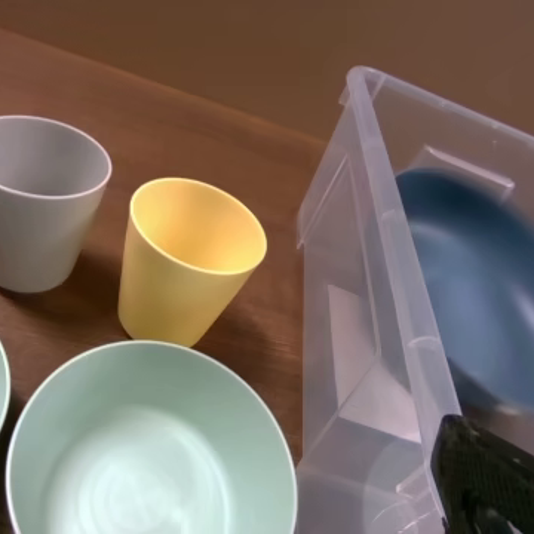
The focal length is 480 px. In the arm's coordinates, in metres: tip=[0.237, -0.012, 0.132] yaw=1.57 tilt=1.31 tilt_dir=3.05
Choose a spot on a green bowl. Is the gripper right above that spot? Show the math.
Green bowl: at (150, 454)
Going straight down, the gripper lands: below the image
Error right in the image ≈ 0.020 m
Error up in the image ≈ 0.069 m
Image right, in the arm's axes = (cos(yaw), sin(yaw)) = (cos(1.57), sin(1.57)) = (0.001, 1.000)
Image up, in the arm's axes = (-sin(yaw), cos(yaw)) = (-1.000, 0.001)
Move = error right × image right + error up × image up = 0.020 × (0.001, 1.000) + 0.069 × (-1.000, 0.001) = (-0.069, 0.020) m
New position = tip + move = (0.237, -0.012) + (-0.069, 0.020) = (0.168, 0.008) m
Length of the move = √((-0.069)² + 0.020²) = 0.072 m
Lined up (within 0.02 m)? 0.072 ≥ 0.02, so no
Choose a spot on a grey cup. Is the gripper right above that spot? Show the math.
Grey cup: at (37, 168)
Going straight down, the gripper lands: below the image
Error right in the image ≈ -0.077 m
Error up in the image ≈ 0.211 m
Image right, in the arm's axes = (cos(yaw), sin(yaw)) = (cos(1.57), sin(1.57)) = (0.001, 1.000)
Image up, in the arm's axes = (-sin(yaw), cos(yaw)) = (-1.000, 0.001)
Move = error right × image right + error up × image up = -0.077 × (0.001, 1.000) + 0.211 × (-1.000, 0.001) = (-0.211, -0.077) m
New position = tip + move = (0.237, -0.012) + (-0.211, -0.077) = (0.026, -0.089) m
Length of the move = √((-0.211)² + (-0.077)²) = 0.225 m
Lined up (within 0.02 m)? 0.225 ≥ 0.02, so no
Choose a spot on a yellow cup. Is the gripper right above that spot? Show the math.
Yellow cup: at (196, 242)
Going straight down, the gripper lands: below the image
Error right in the image ≈ 0.028 m
Error up in the image ≈ 0.186 m
Image right, in the arm's axes = (cos(yaw), sin(yaw)) = (cos(1.57), sin(1.57)) = (0.001, 1.000)
Image up, in the arm's axes = (-sin(yaw), cos(yaw)) = (-1.000, 0.001)
Move = error right × image right + error up × image up = 0.028 × (0.001, 1.000) + 0.186 × (-1.000, 0.001) = (-0.186, 0.028) m
New position = tip + move = (0.237, -0.012) + (-0.186, 0.028) = (0.051, 0.016) m
Length of the move = √((-0.186)² + 0.028²) = 0.188 m
Lined up (within 0.02 m)? 0.188 ≥ 0.02, so no
